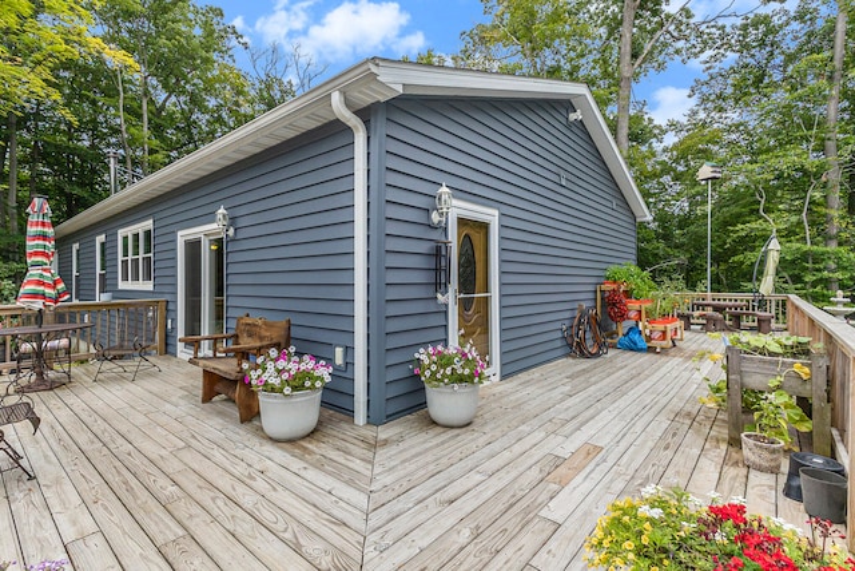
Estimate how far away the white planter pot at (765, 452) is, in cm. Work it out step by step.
Edge pixels: (741, 451), (784, 451)
True span ≈ 26.6 cm
Span in the image = 784 − 741 = 43 px
Focal length ≈ 380 px
Depth = focal length × true span / span in the image = 380 × 26.6 / 43 = 235.1 cm
